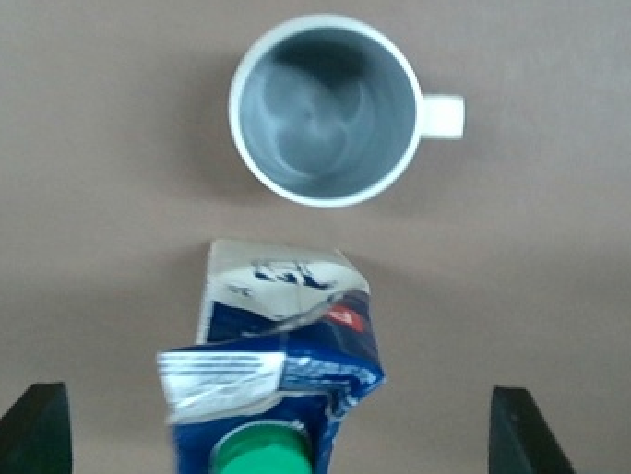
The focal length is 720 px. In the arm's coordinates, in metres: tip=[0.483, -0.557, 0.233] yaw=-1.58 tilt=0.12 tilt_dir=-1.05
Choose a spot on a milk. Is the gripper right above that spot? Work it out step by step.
Milk: at (266, 434)
Going straight down, the gripper lands at: (273, 363)
Gap right in the picture ~ -0.002 m
Gap up in the picture ~ -0.020 m
Picture right, in the arm's axes = (cos(yaw), sin(yaw)) = (cos(-1.58), sin(-1.58)) = (-0.009, -1.000)
Picture up, in the arm's axes = (-sin(yaw), cos(yaw)) = (1.000, -0.009)
Move = gap right * picture right + gap up * picture up = -0.002 * (-0.009, -1.000) + (-0.020) * (1.000, -0.009) = (-0.020, 0.002) m
New position = tip + move = (0.483, -0.557) + (-0.020, 0.002) = (0.463, -0.555) m
Length of the move = sqrt((-0.020)**2 + 0.002**2) = 0.02010 m
Lined up (within 0.02 m)? 0.02010 >= 0.02, so no
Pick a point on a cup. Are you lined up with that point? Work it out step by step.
Cup: at (323, 107)
Going straight down, the gripper lands at: (273, 363)
Gap right in the picture ~ 0.035 m
Gap up in the picture ~ 0.086 m
Picture right, in the arm's axes = (cos(yaw), sin(yaw)) = (cos(-1.58), sin(-1.58)) = (-0.009, -1.000)
Picture up, in the arm's axes = (-sin(yaw), cos(yaw)) = (1.000, -0.009)
Move = gap right * picture right + gap up * picture up = 0.035 * (-0.009, -1.000) + 0.086 * (1.000, -0.009) = (0.086, -0.036) m
New position = tip + move = (0.483, -0.557) + (0.086, -0.036) = (0.569, -0.593) m
Length of the move = sqrt(0.086**2 + (-0.036)**2) = 0.093 m
Lined up (within 0.02 m)? 0.093 >= 0.02, so no
